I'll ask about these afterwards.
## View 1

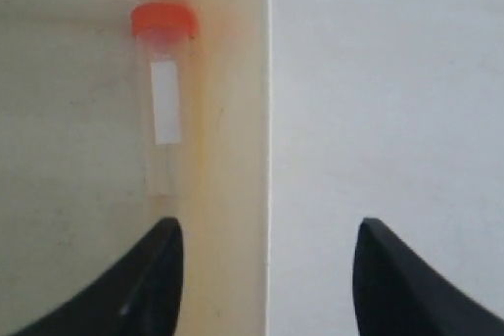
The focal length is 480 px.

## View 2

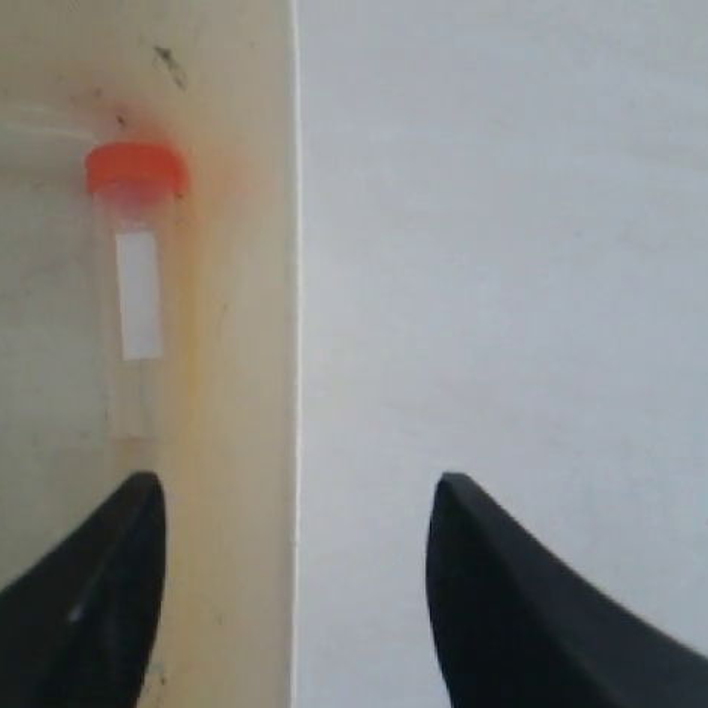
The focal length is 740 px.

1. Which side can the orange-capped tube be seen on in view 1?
left
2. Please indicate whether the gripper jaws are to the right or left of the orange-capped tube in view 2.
right
